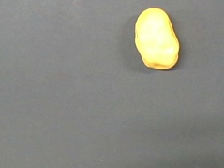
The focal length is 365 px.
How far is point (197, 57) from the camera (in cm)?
58.8
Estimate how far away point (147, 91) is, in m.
0.600
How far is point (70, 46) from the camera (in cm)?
59.2
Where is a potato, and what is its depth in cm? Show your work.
Location: (157, 39)
Edge pixels: (143, 10), (168, 69)
Span in pixels = sqrt((168 - 143)^2 + (69 - 10)^2) = 64 px
Actual span ≈ 9.8 cm
Distance from the camera = focal length * actual span / span in pixels = 365 * 9.8 / 64 = 55.9 cm
